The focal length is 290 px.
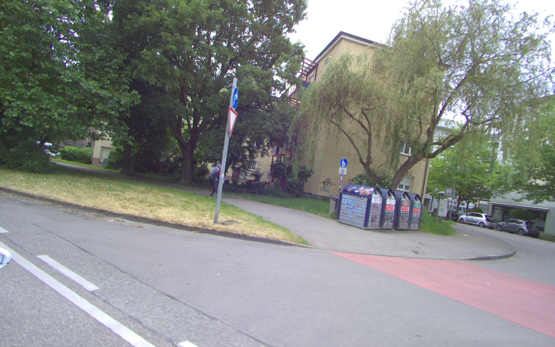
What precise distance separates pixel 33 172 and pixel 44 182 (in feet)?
13.9

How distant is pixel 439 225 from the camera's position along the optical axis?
16948 millimetres

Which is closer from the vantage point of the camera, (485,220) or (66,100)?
(66,100)

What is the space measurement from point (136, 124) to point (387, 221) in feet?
66.9

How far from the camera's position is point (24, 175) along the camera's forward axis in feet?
42.4

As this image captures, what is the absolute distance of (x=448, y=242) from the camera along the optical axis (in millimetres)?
11573

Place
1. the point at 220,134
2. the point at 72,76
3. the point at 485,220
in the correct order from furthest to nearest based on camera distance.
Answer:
the point at 485,220 > the point at 220,134 > the point at 72,76

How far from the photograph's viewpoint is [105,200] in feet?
30.3

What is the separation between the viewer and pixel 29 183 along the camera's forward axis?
34.4 ft

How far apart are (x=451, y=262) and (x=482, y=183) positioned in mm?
35576

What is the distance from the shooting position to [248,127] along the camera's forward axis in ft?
55.0

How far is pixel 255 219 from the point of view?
934 cm

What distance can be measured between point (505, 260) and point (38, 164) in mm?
20829

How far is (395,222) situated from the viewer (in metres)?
12.5

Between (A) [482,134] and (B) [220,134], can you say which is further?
(B) [220,134]

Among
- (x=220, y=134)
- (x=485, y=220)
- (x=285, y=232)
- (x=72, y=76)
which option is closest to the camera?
(x=285, y=232)

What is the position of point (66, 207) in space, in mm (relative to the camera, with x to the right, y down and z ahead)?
(-5965, 702, 8003)

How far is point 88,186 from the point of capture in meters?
11.8

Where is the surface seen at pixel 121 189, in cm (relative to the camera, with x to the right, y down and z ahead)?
(-701, 35, 1273)

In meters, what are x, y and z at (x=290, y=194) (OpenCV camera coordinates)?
(0.86, 0.96, 21.69)

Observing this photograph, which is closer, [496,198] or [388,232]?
[388,232]

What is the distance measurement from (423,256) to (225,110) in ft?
44.3

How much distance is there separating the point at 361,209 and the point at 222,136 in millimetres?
10286
